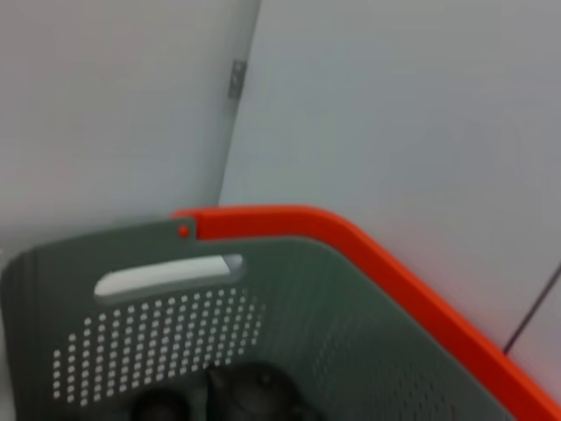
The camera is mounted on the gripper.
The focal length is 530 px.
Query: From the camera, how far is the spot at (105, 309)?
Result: About 0.350 meters from the camera.
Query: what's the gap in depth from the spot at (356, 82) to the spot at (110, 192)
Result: Approximately 0.146 meters.
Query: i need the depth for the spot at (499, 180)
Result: Around 0.335 meters.
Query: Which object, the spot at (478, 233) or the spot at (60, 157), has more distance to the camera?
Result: It would be the spot at (60, 157).
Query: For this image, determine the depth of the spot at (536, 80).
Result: Estimated at 0.311 meters.
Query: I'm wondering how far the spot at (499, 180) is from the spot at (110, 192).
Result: Around 0.408 meters.
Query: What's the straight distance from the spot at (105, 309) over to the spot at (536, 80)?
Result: Roughly 0.300 meters.
